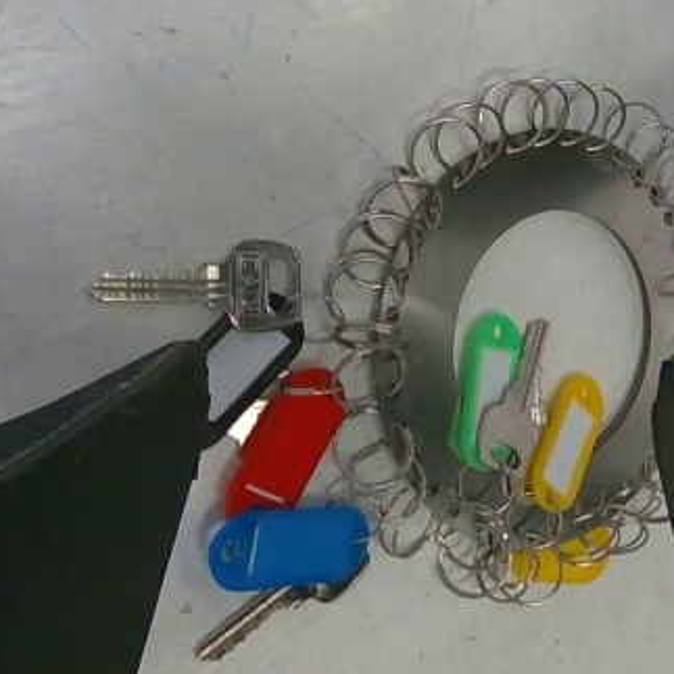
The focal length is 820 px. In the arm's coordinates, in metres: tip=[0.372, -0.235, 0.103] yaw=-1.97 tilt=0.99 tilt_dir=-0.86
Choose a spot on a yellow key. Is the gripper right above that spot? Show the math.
Yellow key: at (572, 430)
Spot straight below the gripper: (265, 326)
Error right in the picture ≈ 0.107 m
Error up in the picture ≈ -0.041 m
Picture right, in the arm's axes = (cos(yaw), sin(yaw)) = (cos(-1.97), sin(-1.97)) = (-0.389, -0.921)
Picture up, in the arm's axes = (-sin(yaw), cos(yaw)) = (0.921, -0.389)
Move = error right × picture right + error up × picture up = 0.107 × (-0.389, -0.921) + (-0.041) × (0.921, -0.389) = (-0.079, -0.083) m
Target = tip + move = (0.372, -0.235) + (-0.079, -0.083) = (0.293, -0.318) m
Length of the move = √((-0.079)² + (-0.083)²) = 0.115 m
Lined up (within 0.02 m)? 0.115 ≥ 0.02, so no
